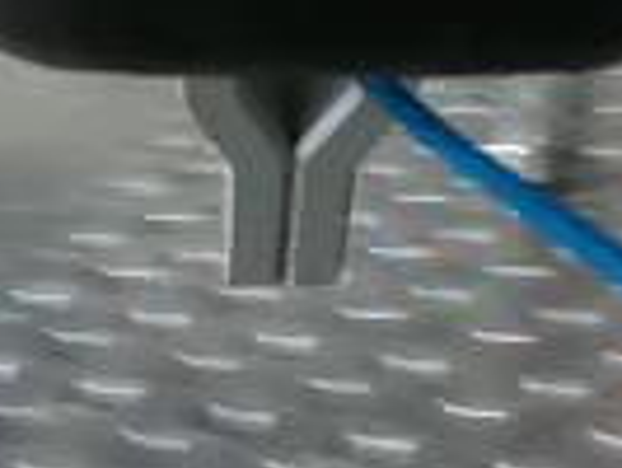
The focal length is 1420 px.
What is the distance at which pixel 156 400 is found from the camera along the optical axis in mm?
201

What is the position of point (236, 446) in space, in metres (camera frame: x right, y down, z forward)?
(-0.010, 0.029, 0.193)

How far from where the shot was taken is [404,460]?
19.2 centimetres

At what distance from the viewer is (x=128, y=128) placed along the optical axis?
0.279m

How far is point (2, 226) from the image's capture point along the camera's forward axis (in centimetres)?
24.3

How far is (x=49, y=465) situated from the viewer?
0.616 feet

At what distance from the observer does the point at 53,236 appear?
241mm

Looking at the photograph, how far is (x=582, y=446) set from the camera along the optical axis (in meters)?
0.196

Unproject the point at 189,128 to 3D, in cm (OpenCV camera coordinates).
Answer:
(-2.4, -2.1, 28.0)

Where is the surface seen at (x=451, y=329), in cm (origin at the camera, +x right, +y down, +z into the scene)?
(2.1, 1.5, 22.0)

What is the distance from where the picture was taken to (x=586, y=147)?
0.277 meters

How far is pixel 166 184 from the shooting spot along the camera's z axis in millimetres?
258

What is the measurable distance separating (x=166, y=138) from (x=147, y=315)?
6.3 cm
